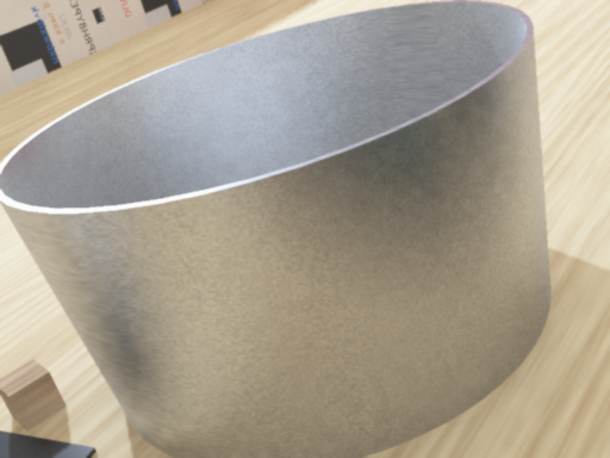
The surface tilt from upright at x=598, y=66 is 90°.
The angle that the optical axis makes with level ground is 24°.
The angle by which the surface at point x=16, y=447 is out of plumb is 90°.
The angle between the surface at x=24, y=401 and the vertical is 0°.
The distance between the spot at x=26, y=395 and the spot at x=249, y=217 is 18.4 centimeters.
